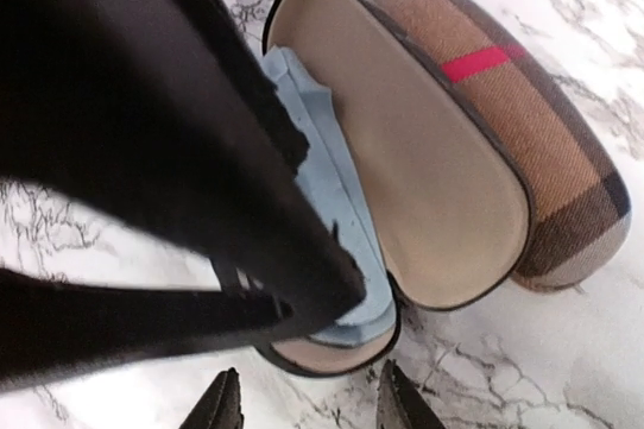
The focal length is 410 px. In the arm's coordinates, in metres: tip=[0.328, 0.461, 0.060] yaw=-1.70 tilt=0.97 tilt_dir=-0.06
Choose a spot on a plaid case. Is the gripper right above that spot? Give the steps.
Plaid case: at (576, 183)
Spot straight below the gripper: (312, 383)
Offset right in the image ≈ 0.094 m
Offset up in the image ≈ 0.056 m
Image right, in the arm's axes = (cos(yaw), sin(yaw)) = (cos(-1.70), sin(-1.70)) = (-0.129, -0.992)
Image up, in the arm's axes = (-sin(yaw), cos(yaw)) = (0.992, -0.129)
Move = offset right × image right + offset up × image up = 0.094 × (-0.129, -0.992) + 0.056 × (0.992, -0.129) = (0.043, -0.100) m
New position = tip + move = (0.328, 0.461) + (0.043, -0.100) = (0.371, 0.361) m
Distance to move = √(0.043² + (-0.100)²) = 0.109 m
Lined up (within 0.02 m)? 0.109 ≥ 0.02, so no
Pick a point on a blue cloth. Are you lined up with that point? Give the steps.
Blue cloth: at (328, 177)
Spot straight below the gripper: (312, 383)
Offset right in the image ≈ 0.006 m
Offset up in the image ≈ 0.076 m
Image right, in the arm's axes = (cos(yaw), sin(yaw)) = (cos(-1.70), sin(-1.70)) = (-0.129, -0.992)
Image up, in the arm's axes = (-sin(yaw), cos(yaw)) = (0.992, -0.129)
Move = offset right × image right + offset up × image up = 0.006 × (-0.129, -0.992) + 0.076 × (0.992, -0.129) = (0.075, -0.016) m
New position = tip + move = (0.328, 0.461) + (0.075, -0.016) = (0.403, 0.445) m
Distance to move = √(0.075² + (-0.016)²) = 0.077 m
Lined up (within 0.02 m)? 0.077 ≥ 0.02, so no
